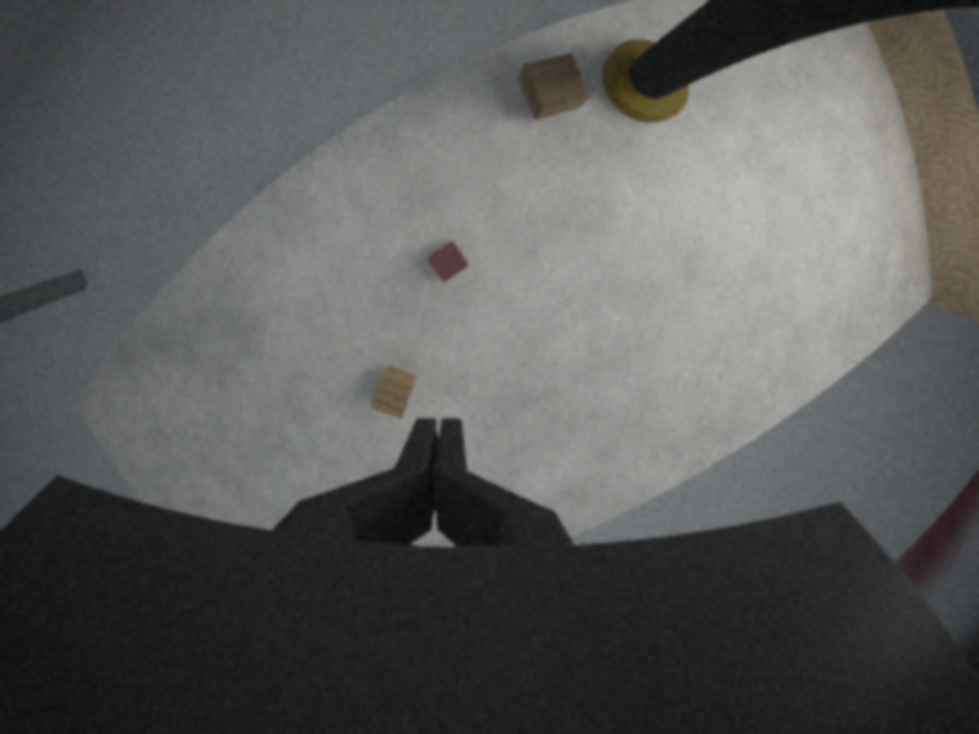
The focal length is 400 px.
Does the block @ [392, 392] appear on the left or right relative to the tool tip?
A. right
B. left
B
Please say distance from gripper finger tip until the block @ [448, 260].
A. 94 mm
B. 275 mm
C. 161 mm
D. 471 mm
B
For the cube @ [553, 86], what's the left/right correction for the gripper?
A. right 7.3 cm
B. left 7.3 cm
A
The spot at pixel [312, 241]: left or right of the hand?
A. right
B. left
B
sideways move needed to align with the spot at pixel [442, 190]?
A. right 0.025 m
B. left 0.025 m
B
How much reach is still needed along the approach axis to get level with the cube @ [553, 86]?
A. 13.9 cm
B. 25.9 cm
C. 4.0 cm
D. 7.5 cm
B
